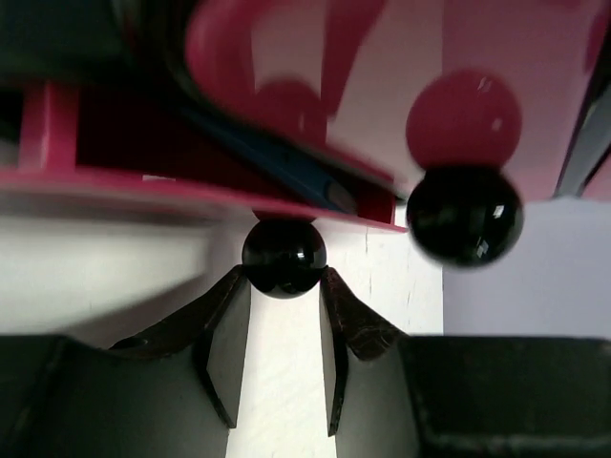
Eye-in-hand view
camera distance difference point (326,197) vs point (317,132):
5 cm
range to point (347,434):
8 cm
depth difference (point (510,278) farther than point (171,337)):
44 cm
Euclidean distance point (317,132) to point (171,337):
5 cm
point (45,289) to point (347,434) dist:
9 cm
